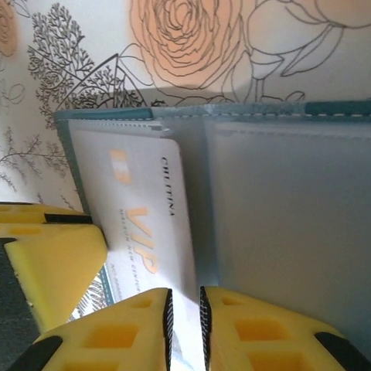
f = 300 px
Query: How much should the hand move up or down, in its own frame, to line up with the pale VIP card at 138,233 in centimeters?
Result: up: 1.3
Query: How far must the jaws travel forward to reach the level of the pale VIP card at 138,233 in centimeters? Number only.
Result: 1.8
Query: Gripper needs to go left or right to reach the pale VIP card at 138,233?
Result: left
